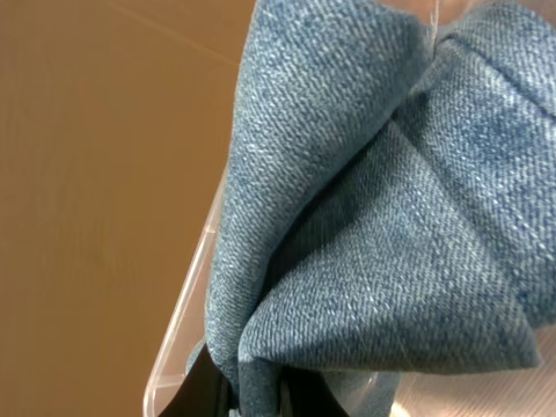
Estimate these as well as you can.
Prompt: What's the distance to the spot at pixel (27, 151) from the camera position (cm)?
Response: 30.7 centimetres

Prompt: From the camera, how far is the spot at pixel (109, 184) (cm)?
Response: 36.5 centimetres

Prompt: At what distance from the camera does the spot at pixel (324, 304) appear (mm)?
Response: 82 millimetres

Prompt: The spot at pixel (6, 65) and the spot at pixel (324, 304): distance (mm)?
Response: 316 millimetres

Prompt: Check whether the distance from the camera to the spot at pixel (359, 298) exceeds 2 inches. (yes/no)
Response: Yes

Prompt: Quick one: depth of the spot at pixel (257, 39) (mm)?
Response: 87 millimetres

